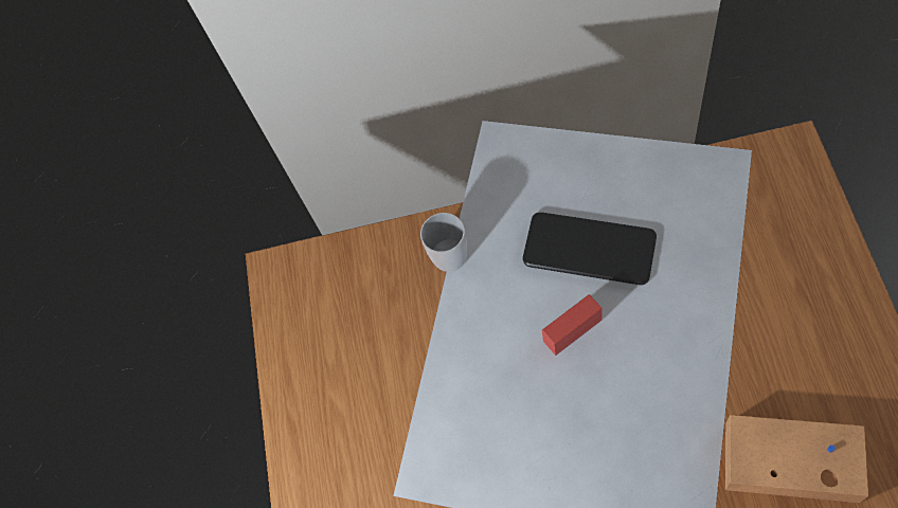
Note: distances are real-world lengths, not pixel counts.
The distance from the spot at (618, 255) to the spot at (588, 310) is 91 mm.
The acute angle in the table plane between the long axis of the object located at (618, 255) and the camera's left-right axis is 14°.
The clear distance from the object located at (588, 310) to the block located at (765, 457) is 170 mm.
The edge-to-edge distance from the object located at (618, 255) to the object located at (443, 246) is 64 mm.
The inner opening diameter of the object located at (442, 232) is 47 mm.
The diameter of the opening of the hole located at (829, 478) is 17 mm.
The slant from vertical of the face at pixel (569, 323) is 89°.
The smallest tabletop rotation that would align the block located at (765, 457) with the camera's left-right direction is 7°.
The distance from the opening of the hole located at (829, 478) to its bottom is 7 mm.
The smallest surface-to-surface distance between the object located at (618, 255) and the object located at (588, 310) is 35 mm.
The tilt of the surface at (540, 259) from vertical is 88°.
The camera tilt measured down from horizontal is 63°.
